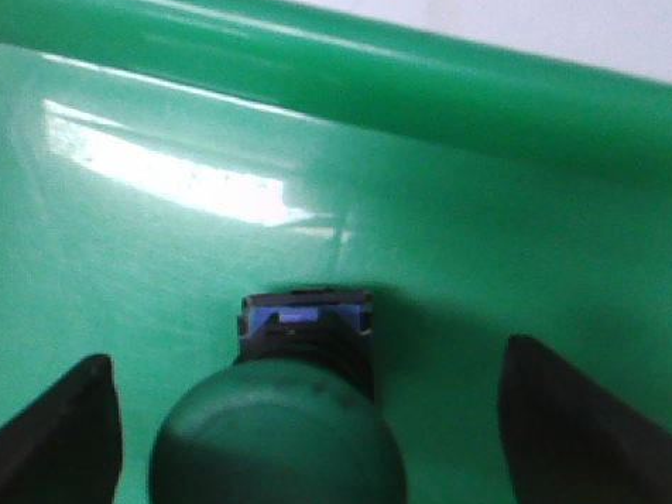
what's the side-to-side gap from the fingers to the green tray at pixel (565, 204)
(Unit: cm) right by 6.1
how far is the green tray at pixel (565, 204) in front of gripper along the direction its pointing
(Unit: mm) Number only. 62
